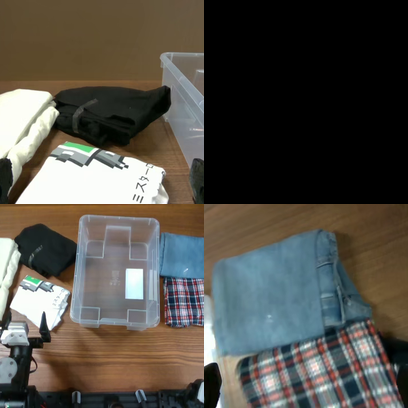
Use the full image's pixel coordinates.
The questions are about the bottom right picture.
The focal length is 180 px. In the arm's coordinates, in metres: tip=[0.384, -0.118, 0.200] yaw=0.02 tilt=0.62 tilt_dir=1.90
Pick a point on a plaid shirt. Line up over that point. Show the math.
Plaid shirt: pixel (320, 373)
Spot straight below the gripper: (338, 349)
Gap right in the picture: about -0.026 m
Gap up in the picture: about -0.034 m
Picture right, in the arm's axes = (cos(yaw), sin(yaw)) = (cos(0.02), sin(0.02)) = (1.000, 0.020)
Picture up, in the arm's axes = (-sin(yaw), cos(yaw)) = (-0.020, 1.000)
Move = gap right * picture right + gap up * picture up = -0.026 * (1.000, 0.020) + (-0.034) * (-0.020, 1.000) = (-0.025, -0.035) m
Goal = tip + move = (0.384, -0.118) + (-0.025, -0.035) = (0.359, -0.153) m
Distance to move = sqrt((-0.025)^2 + (-0.035)^2) = 0.043 m
Lined up before moving (within 0.02 m)? 0.043 >= 0.02, so no
